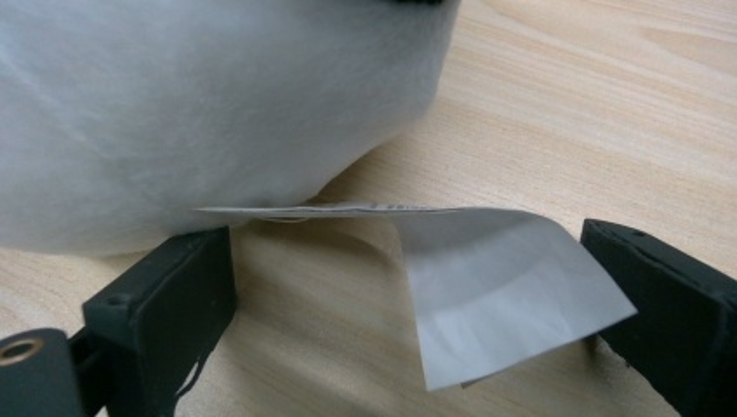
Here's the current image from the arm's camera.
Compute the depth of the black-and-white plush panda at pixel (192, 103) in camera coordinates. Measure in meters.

Around 0.060 m.

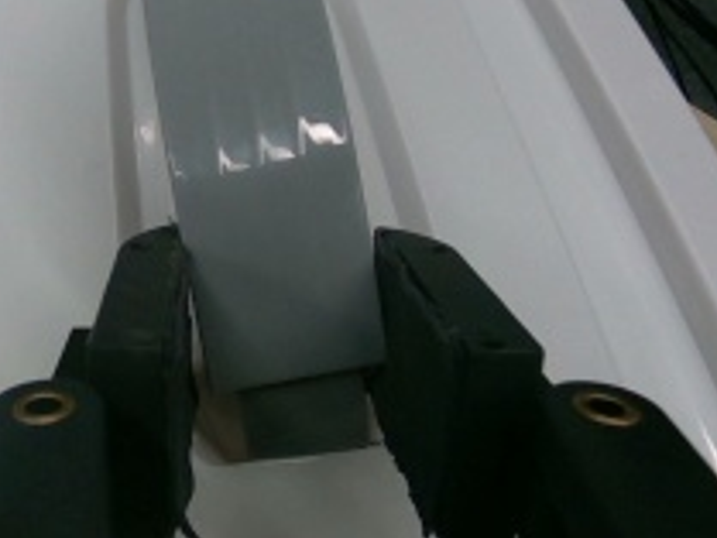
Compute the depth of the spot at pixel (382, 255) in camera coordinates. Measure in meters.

Around 0.097 m.

